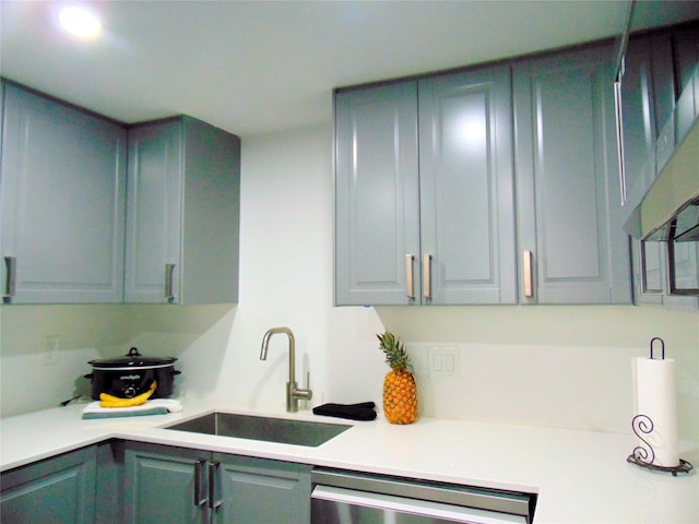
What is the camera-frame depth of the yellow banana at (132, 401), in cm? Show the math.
Edge pixels: (99, 404), (155, 391)
Real size across the view ≈ 26.6 cm
Size in the image = sqrt((155 - 99)^2 + (404 - 391)^2) = 57 px
Focal length ≈ 500 px
Distance = focal length * real size / size in the image = 500 * 26.6 / 57 = 233.3 cm
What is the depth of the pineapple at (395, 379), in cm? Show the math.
Edge pixels: (392, 333), (400, 425)
Real size across the view ≈ 37.6 cm
Size in the image = sqrt((400 - 392)^2 + (425 - 333)^2) = 92 px
Distance = focal length * real size / size in the image = 500 * 37.6 / 92 = 204.3 cm
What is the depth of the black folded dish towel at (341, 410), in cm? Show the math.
Edge pixels: (312, 411), (376, 411)
Real size across the view ≈ 27.4 cm
Size in the image = 376 - 312 = 64 px
Distance = focal length * real size / size in the image = 500 * 27.4 / 64 = 214.1 cm
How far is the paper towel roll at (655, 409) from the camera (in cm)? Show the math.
Edge pixels: (654, 358), (657, 465)
Real size across the view ≈ 32.4 cm
Size in the image = sqrt((657 - 654)^2 + (465 - 358)^2) = 107 px
Distance = focal length * real size / size in the image = 500 * 32.4 / 107 = 151.4 cm
